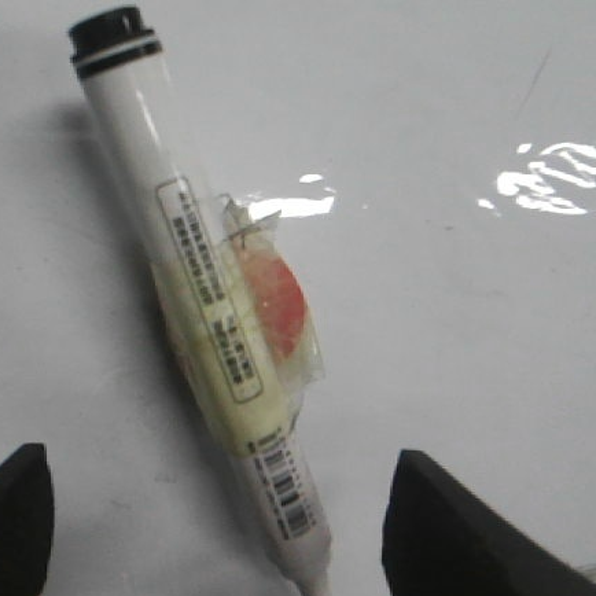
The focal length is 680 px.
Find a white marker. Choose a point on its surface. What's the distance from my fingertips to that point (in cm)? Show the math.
Where the fingertips would meet: pixel (221, 494), depth ≈ 11.6 cm
White marker: pixel (214, 326), depth ≈ 12.6 cm
Ahead = object depth - fingertip depth = 12.6 - 11.6 = 1.0 cm
Right of the fingertips ≈ -0.1 cm
Down from the fingertips ≈ -2.9 cm
Straight-line distance = sqrt(ahead^2 + right^2 + down^2) = sqrt(1.0^2 + (-0.1)^2 + (-2.9)^2) = 3.1 cm
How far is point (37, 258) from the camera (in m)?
0.142
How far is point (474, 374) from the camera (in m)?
0.168
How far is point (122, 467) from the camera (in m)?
0.154
